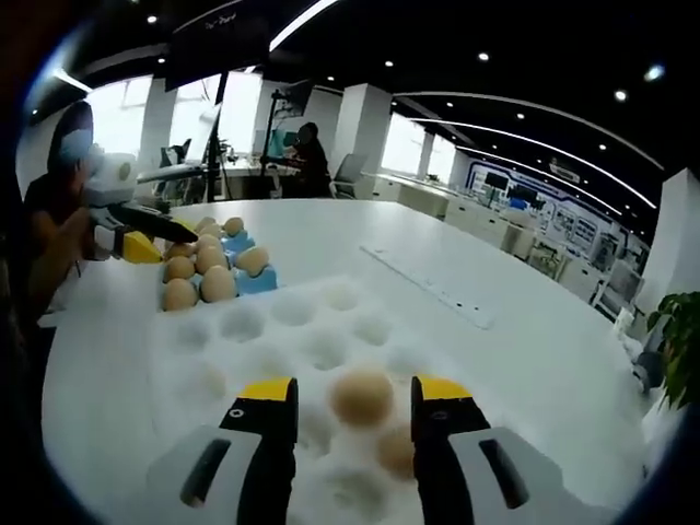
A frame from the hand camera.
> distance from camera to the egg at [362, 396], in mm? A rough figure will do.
128 mm
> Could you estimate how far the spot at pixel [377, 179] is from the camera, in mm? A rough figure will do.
3363 mm
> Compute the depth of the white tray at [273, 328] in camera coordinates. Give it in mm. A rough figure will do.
187 mm
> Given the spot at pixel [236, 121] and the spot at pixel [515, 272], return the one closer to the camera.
the spot at pixel [515, 272]
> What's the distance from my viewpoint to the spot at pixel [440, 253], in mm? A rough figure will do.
566 mm
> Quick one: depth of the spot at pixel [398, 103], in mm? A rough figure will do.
4315 mm
